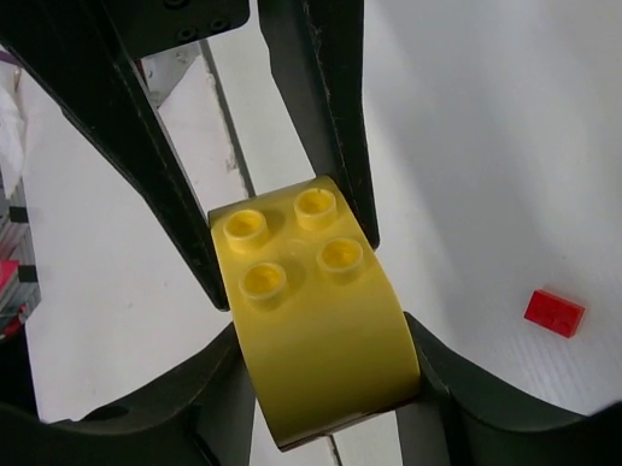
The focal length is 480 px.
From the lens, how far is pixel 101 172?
607 mm

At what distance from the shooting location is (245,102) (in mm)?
419

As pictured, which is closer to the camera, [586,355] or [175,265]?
[586,355]

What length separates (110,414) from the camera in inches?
2.94

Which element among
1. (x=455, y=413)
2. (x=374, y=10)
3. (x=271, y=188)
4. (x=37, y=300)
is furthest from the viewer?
(x=37, y=300)

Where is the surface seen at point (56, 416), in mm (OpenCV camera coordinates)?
(-374, 269, 696)

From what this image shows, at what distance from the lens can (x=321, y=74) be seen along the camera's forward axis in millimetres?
101

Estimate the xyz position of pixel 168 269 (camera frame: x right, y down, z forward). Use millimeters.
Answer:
(-145, 37, 488)

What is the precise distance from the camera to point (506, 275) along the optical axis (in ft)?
0.835

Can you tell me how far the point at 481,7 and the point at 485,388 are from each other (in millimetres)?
254

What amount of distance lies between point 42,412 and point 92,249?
307mm

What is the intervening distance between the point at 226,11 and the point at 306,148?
0.150 ft

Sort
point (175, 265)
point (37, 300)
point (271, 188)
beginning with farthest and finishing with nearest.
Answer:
point (37, 300), point (175, 265), point (271, 188)

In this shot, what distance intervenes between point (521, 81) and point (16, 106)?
84.5cm

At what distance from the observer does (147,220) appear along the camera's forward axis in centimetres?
52.1

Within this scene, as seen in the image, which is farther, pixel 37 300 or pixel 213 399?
pixel 37 300

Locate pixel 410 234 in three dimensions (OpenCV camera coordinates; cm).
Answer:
(6.3, 0.1, 29.8)

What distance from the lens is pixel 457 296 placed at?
0.899ft

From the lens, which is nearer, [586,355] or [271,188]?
[586,355]

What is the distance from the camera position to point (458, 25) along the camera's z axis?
0.923ft

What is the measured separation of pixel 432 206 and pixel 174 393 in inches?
9.06

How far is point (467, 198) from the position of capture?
273 mm

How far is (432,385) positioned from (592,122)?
0.656 ft
